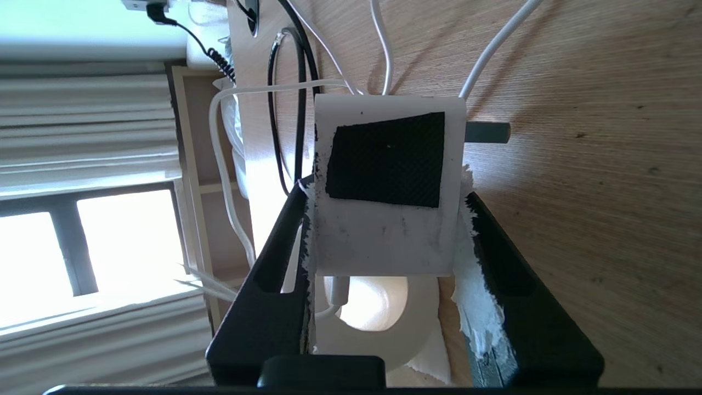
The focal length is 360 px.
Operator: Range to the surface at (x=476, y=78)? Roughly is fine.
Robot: 0.14 meters
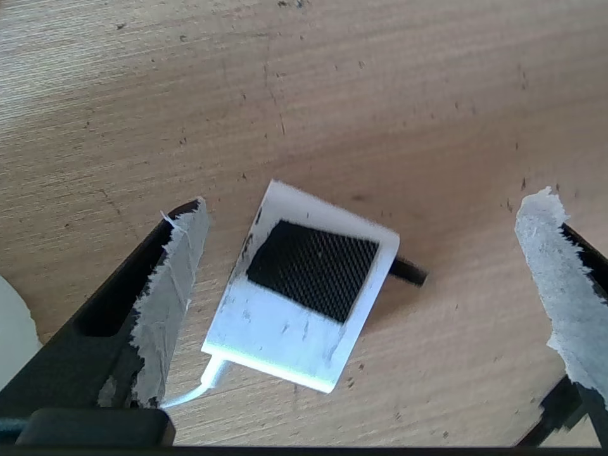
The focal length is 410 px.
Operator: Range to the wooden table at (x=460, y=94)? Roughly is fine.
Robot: 0.16 meters
